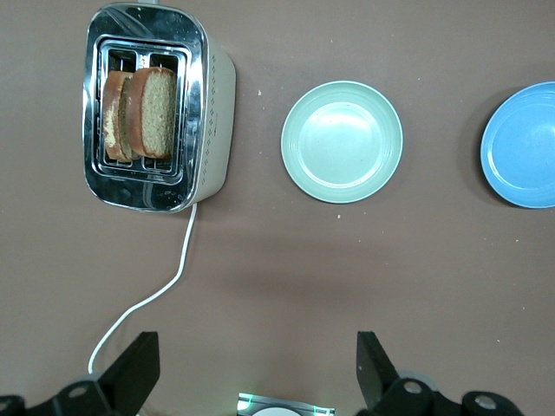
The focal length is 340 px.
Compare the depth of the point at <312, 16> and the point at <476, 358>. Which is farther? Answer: point at <476, 358>
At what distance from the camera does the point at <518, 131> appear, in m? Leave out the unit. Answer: 0.540
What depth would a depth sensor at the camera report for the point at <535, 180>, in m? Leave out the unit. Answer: 0.549
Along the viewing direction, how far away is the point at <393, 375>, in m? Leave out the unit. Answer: 0.115
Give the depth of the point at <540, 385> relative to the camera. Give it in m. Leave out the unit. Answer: 0.628
